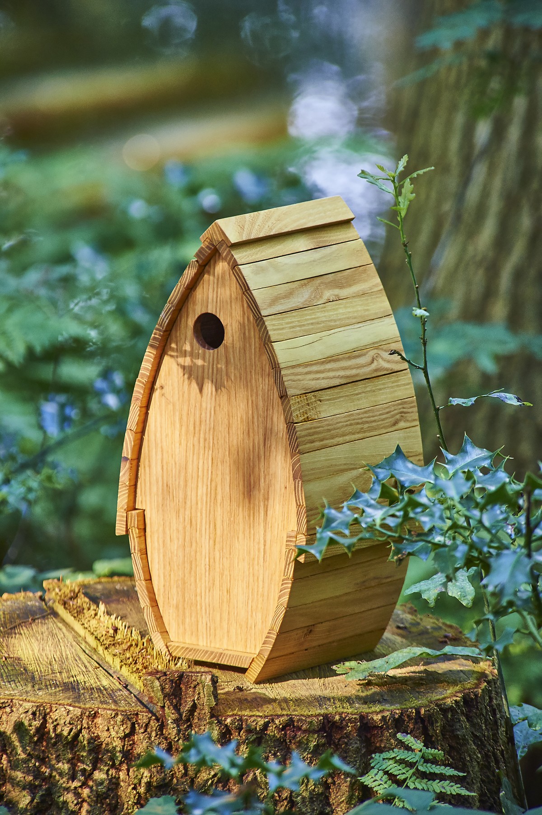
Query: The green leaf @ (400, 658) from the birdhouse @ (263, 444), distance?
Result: 17.2 centimetres
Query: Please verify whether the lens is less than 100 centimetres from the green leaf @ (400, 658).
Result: yes
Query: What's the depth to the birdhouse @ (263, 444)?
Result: 67.1 centimetres
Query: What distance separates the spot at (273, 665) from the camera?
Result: 67.5 centimetres
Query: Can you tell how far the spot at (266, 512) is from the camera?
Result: 67.3 centimetres
